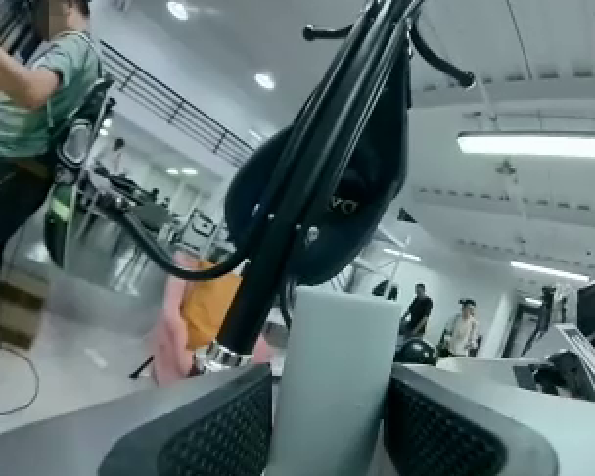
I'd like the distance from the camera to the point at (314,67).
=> Approx. 2.67 m.
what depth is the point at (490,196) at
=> Approx. 3.31 m.
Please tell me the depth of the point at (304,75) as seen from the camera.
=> Approx. 2.88 m.
